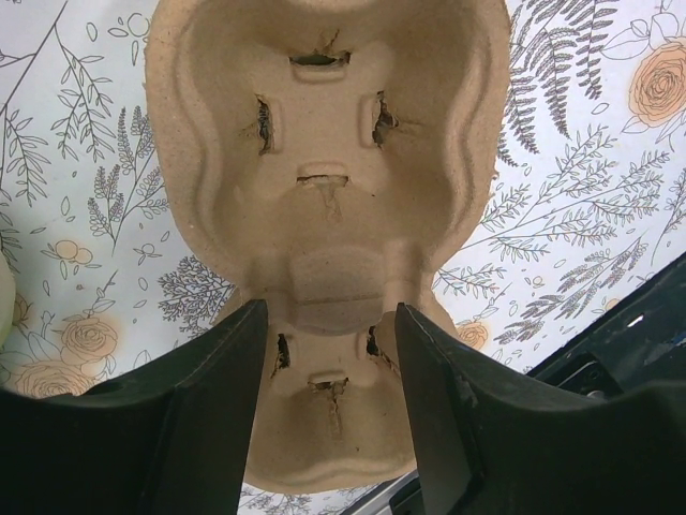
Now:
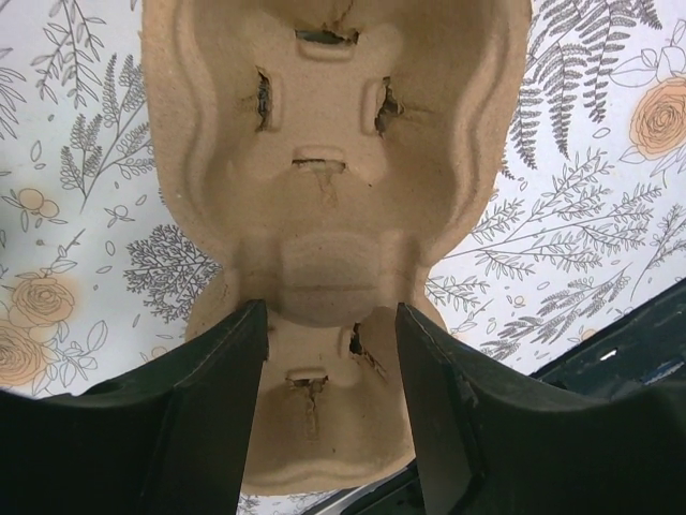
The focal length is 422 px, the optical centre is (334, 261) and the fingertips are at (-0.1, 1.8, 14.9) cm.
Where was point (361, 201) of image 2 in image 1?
[365, 212]
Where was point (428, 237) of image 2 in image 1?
[429, 244]
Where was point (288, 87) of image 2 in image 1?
[287, 110]
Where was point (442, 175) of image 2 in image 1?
[439, 183]
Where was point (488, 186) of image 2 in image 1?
[483, 192]
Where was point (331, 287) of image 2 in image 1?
[340, 298]
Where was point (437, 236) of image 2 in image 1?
[438, 243]
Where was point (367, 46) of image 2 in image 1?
[359, 64]
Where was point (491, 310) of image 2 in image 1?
[511, 293]
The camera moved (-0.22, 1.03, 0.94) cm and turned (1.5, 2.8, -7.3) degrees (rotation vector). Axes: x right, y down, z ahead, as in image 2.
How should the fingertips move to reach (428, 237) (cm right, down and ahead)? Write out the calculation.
In image 1: (429, 244)
Lens distortion: small
Without the rotation = (429, 244) rotated by (-1.5, -2.8, 7.3) degrees = (408, 266)
Disparity in y = 266 − 237 = 29 px
Pixels from centre = 266 − 261 = 5 px
Depth = (focal length × move down − pixels from centre × move ahead) ÷ disparity = (422 × 1.03 − 5 × 0.94) ÷ 29 = (434.66 − 4.7) ÷ 29 = 429.96 ÷ 29 = 14.8 cm
Right of the camera = (x − centre x) × depth ÷ focal length = (428 − 334) × 14.8 ÷ 422 = 3.3 cm
Down from the camera = (y − centre y) × depth ÷ focal length = (237 − 261) × 14.8 ÷ 422 = -0.8 cm
From the fingertips = (right, down, depth) − fingertips = (3.3, -0.8, 14.8) − (-0.1, 1.8, 14.9) = (3.4, -2.6, -0.1) cm
Is that point where the fingertips would close? no
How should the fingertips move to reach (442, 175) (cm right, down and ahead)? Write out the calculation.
In image 1: (439, 183)
Lens distortion: small
Without the rotation = (439, 183) rotated by (-1.5, -2.8, 7.3) degrees = (425, 208)
Disparity in y = 208 − 175 = 33 px
Pixels from centre = 208 − 261 = -53 px
Depth = (focal length × move down − pixels from centre × move ahead) ÷ disparity = (422 × 1.03 − (-53) × 0.94) ÷ 33 = (434.66 − (-49.82)) ÷ 33 = 484.48 ÷ 33 = 14.7 cm
Right of the camera = (x − centre x) × depth ÷ focal length = (442 − 334) × 14.7 ÷ 422 = 3.8 cm
Down from the camera = (y − centre y) × depth ÷ focal length = (175 − 261) × 14.7 ÷ 422 = -3.0 cm
From the fingertips = (right, down, depth) − fingertips = (3.8, -3.0, 14.7) − (-0.1, 1.8, 14.9) = (3.9, -4.8, -0.2) cm
Is that point where the fingertips would close? no
